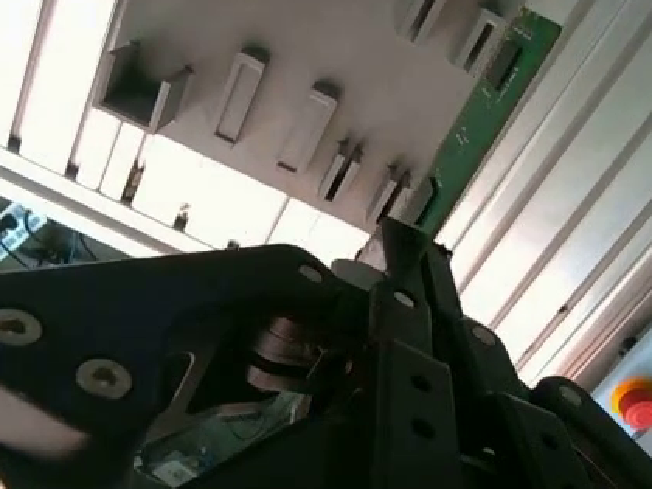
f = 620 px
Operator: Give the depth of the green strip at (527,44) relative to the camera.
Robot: approximately 6.3 inches
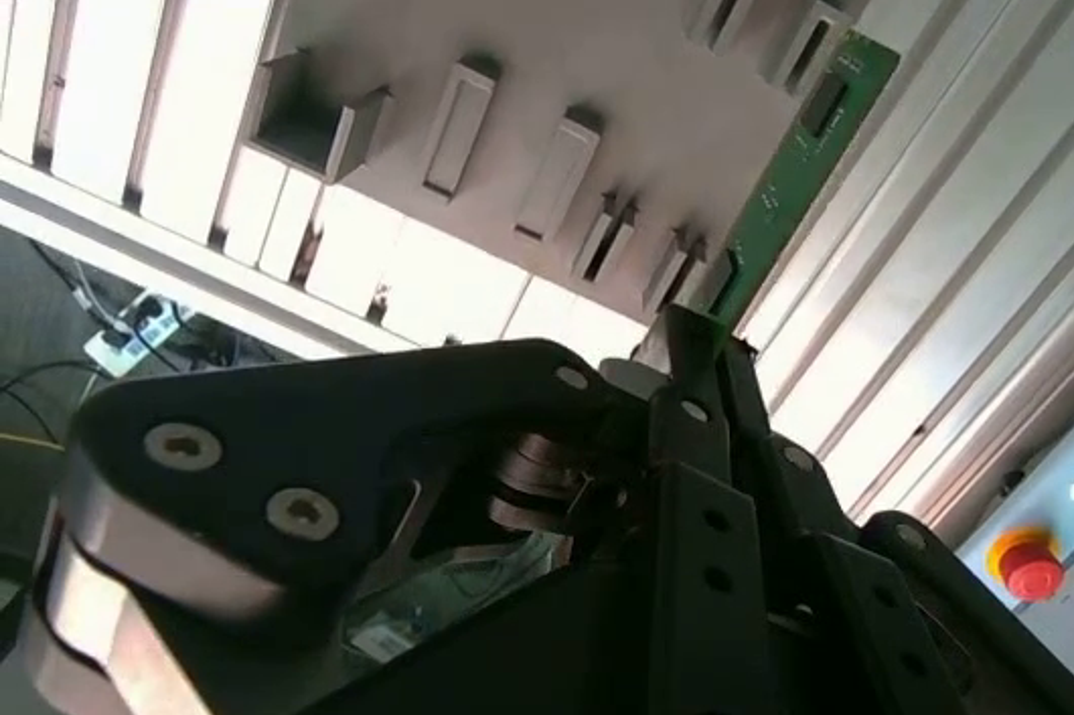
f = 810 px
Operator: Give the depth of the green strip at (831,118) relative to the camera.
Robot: approximately 6.4 inches
